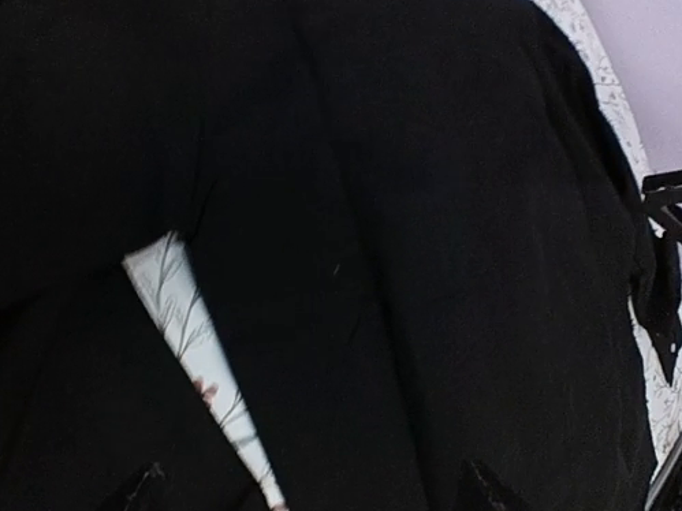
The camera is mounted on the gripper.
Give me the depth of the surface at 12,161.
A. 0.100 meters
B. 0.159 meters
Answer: B
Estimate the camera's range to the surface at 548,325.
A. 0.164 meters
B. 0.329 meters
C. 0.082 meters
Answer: B
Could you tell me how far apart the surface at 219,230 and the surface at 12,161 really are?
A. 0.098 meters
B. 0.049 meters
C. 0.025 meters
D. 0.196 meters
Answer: A
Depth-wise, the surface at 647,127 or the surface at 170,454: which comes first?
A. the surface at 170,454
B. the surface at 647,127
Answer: A
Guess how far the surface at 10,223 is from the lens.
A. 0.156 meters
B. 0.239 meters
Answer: A
